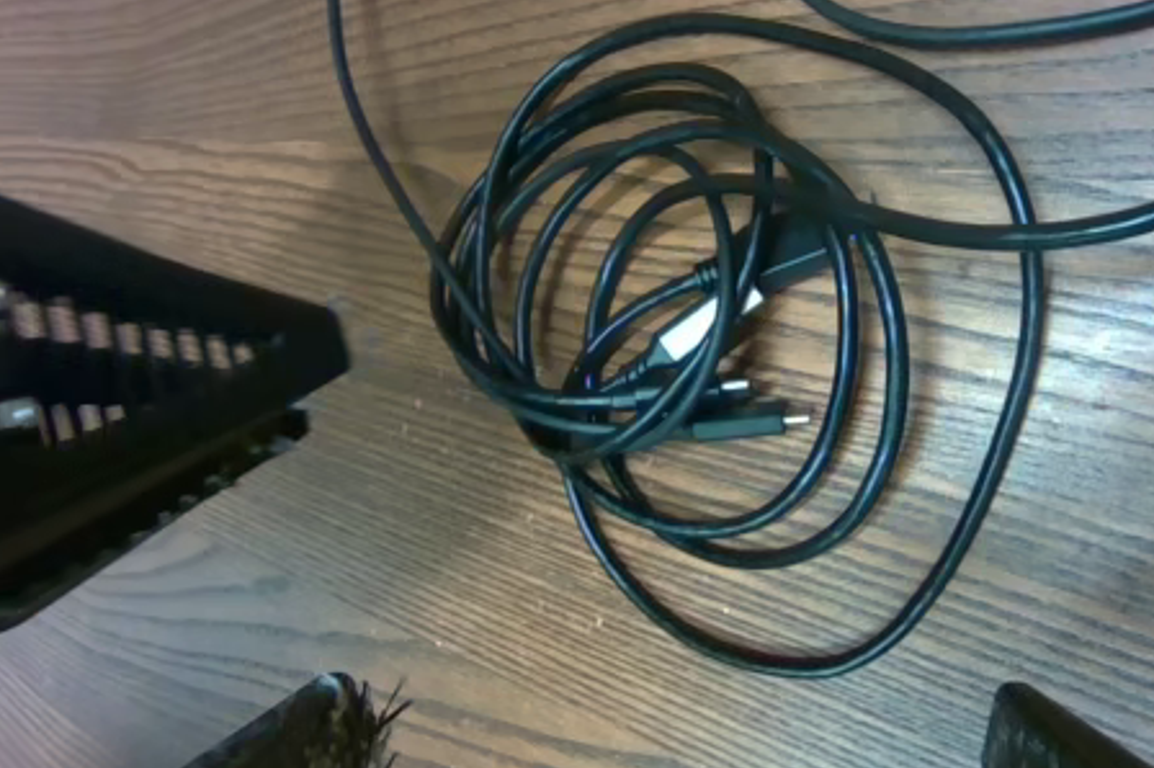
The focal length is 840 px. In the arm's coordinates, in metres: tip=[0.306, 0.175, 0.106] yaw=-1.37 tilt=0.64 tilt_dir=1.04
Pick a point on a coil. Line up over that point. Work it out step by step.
Coil: pixel (472, 318)
Where the gripper would land: (929, 560)
Error right in the image ≈ -0.136 m
Error up in the image ≈ 0.061 m
Image right, in the arm's axes = (cos(yaw), sin(yaw)) = (cos(-1.37), sin(-1.37)) = (0.199, -0.980)
Image up, in the arm's axes = (-sin(yaw), cos(yaw)) = (0.980, 0.199)
Move = error right × image right + error up × image up = -0.136 × (0.199, -0.980) + 0.061 × (0.980, 0.199) = (0.033, 0.145) m
New position = tip + move = (0.306, 0.175) + (0.033, 0.145) = (0.339, 0.320) m
Distance to move = √(0.033² + 0.145²) = 0.149 m
Lined up already (within 0.02 m)? 0.149 ≥ 0.02, so no
